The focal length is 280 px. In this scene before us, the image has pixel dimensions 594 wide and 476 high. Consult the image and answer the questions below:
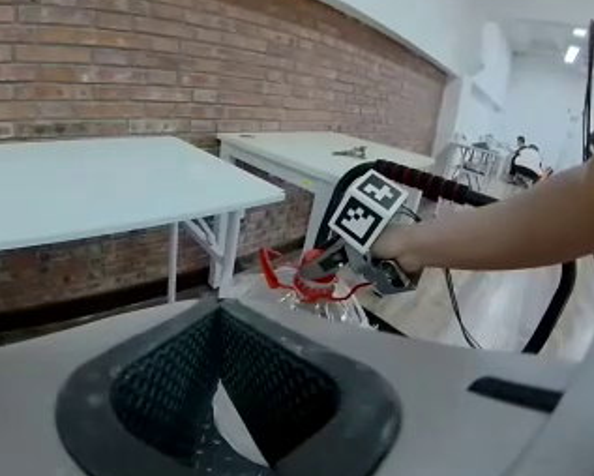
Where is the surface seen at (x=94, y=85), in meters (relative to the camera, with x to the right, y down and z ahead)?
(-0.598, -0.448, 0.616)

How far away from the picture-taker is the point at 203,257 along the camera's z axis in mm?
1299

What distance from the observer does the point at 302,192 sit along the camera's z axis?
1622 mm

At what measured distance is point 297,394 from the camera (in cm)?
8.4

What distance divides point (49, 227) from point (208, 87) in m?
0.84

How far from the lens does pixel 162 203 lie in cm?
43.4

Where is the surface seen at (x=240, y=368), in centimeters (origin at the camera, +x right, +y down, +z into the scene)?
(-1.8, 4.8, 10.2)

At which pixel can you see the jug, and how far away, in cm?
(313, 293), 48.2 cm

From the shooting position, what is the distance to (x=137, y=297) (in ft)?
3.71

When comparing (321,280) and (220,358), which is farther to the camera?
(321,280)

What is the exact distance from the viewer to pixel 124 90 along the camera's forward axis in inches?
27.32

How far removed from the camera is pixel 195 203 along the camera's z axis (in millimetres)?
462

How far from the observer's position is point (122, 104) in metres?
0.71

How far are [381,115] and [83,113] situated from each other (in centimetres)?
187.8

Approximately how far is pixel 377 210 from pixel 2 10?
100.9 centimetres

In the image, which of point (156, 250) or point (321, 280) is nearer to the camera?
point (321, 280)

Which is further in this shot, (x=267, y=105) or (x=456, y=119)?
(x=456, y=119)

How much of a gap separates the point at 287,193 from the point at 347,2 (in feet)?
3.31
